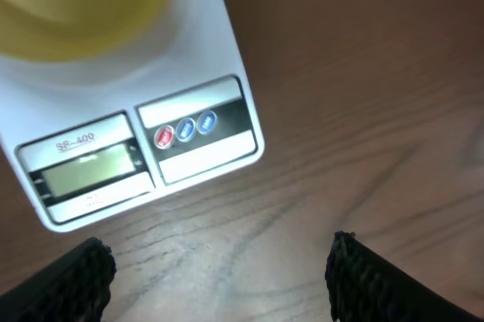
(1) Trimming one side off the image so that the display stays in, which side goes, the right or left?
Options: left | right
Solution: right
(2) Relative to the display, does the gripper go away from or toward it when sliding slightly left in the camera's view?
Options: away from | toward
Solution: toward
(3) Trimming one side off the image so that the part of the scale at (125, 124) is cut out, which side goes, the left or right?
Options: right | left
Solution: left
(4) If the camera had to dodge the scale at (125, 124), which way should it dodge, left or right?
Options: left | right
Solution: right
